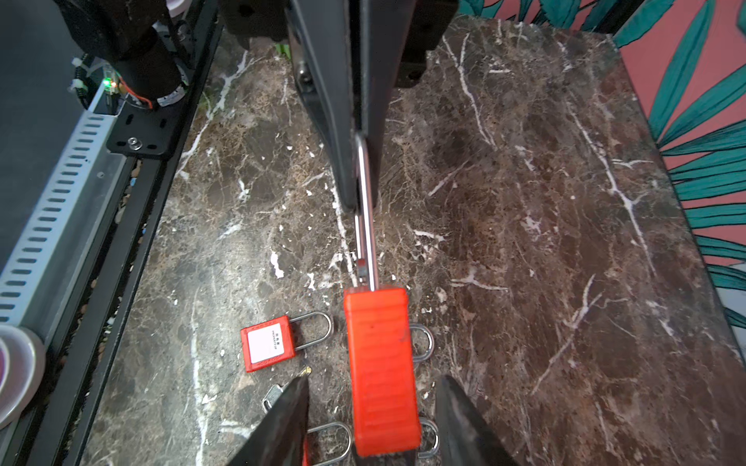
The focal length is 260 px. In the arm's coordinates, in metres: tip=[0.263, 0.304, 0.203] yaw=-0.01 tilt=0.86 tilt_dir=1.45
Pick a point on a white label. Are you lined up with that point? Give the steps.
White label: pixel (265, 338)
Going straight down, the gripper lands at: (366, 389)
Gap right in the image ≈ -0.076 m
Gap up in the image ≈ 0.025 m
Image right, in the arm's axes = (cos(yaw), sin(yaw)) = (cos(-0.01), sin(-0.01)) = (1.000, -0.010)
Image up, in the arm's axes = (-sin(yaw), cos(yaw)) = (0.010, 1.000)
Move = gap right × image right + gap up × image up = -0.076 × (1.000, -0.010) + 0.025 × (0.010, 1.000) = (-0.076, 0.026) m
Target = tip + move = (0.263, 0.304) + (-0.076, 0.026) = (0.187, 0.330) m
Length of the move = √((-0.076)² + 0.026²) = 0.080 m
Lined up (within 0.02 m)? 0.080 ≥ 0.02, so no
